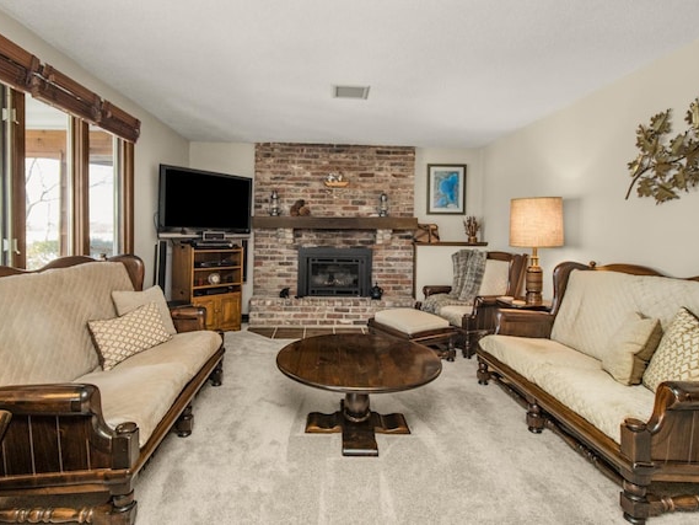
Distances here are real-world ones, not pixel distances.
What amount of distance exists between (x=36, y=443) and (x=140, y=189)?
9.83 feet

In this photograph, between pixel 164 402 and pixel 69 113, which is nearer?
pixel 164 402

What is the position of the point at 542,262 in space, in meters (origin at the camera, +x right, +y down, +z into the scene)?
(1.90, 0.00, 4.12)

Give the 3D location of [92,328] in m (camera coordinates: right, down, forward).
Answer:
(-1.43, 0.37, 2.26)

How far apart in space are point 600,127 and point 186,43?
3.08 metres

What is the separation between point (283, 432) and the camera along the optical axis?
232 cm

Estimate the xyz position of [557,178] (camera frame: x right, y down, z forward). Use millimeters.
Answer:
(1914, -771, 3859)

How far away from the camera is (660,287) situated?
2.39 meters

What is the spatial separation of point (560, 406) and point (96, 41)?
3.41m

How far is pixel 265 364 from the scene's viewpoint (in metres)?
3.55

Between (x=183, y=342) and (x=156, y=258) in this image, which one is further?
(x=156, y=258)

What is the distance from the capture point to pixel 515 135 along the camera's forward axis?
15.4 feet

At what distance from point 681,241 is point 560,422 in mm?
1381

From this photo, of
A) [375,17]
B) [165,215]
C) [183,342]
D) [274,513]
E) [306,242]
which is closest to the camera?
[274,513]

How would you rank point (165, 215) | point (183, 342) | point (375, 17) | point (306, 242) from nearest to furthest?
point (375, 17) → point (183, 342) → point (165, 215) → point (306, 242)

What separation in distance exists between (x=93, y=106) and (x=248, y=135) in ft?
6.89

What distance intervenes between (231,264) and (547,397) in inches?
144

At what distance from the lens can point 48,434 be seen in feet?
4.89

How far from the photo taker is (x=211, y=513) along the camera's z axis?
5.35 ft

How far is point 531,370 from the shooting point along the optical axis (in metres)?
2.45

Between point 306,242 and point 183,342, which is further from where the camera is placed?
point 306,242

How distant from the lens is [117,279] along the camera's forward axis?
2750mm

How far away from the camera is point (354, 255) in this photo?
5500 millimetres
